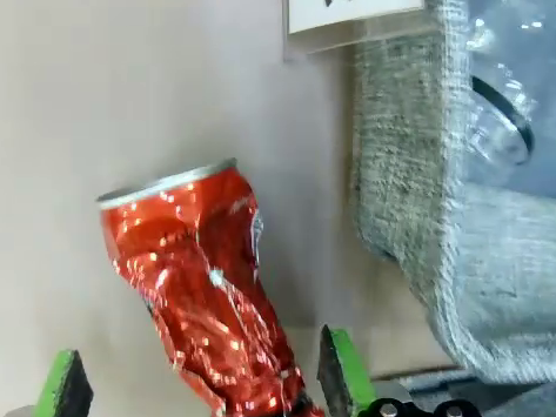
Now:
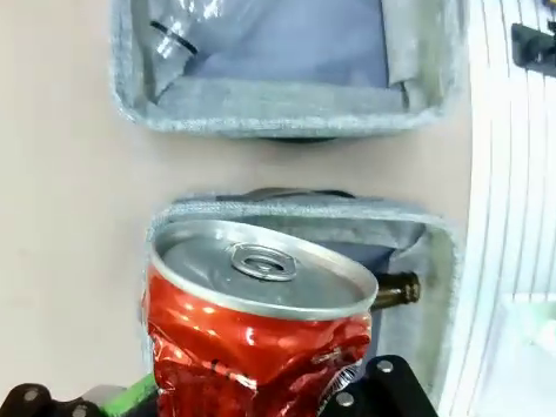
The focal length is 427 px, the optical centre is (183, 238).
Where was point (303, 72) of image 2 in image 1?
out of view
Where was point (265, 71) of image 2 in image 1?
[541, 175]
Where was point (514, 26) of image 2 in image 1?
out of view
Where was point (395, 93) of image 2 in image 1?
out of view
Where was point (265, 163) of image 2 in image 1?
hidden
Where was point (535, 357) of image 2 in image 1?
out of view
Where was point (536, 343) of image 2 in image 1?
out of view
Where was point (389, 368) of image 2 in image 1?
on the gripper
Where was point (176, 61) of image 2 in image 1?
hidden
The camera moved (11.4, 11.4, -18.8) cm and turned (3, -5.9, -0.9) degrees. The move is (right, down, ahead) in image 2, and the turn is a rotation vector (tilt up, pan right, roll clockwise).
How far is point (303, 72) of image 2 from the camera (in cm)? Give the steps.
In image 1: out of view, so can't triangulate
Estimated depth ≈ 31.1 cm
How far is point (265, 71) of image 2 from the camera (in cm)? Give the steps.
In image 1: (541, 175)
Lens distortion: too large to triangulate
Estimated depth ≈ 31.7 cm
